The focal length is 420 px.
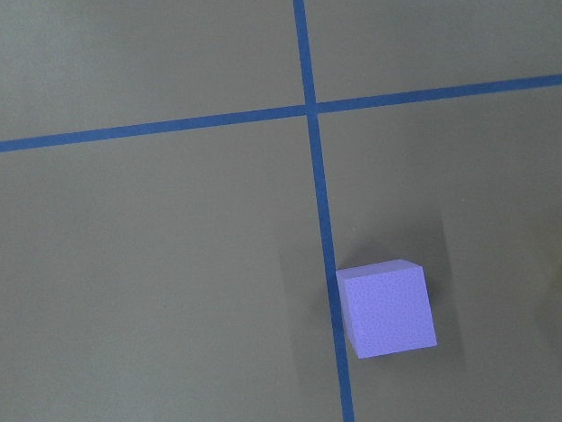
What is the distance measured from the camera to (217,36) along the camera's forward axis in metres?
0.391

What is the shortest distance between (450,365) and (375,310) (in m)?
0.128

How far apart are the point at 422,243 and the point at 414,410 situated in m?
0.153

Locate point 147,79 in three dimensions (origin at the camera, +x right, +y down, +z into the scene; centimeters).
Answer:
(-12.4, -12.2, 39.0)

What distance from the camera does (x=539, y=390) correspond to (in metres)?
0.381

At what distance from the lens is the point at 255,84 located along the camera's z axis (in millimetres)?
389

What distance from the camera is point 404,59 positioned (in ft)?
1.281

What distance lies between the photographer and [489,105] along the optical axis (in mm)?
389

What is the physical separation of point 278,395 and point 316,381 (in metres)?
0.037

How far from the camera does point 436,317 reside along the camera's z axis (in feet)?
1.258

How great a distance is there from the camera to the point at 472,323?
1.257 feet

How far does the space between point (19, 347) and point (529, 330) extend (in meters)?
0.469

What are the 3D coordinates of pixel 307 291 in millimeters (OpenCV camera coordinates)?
(24, 73, 384)

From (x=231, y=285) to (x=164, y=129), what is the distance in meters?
0.156

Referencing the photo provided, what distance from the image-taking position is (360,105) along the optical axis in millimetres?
389

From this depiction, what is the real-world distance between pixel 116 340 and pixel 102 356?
0.062ft

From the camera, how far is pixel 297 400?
1.253ft

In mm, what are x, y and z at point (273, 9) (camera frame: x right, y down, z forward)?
(-7, -187, 391)
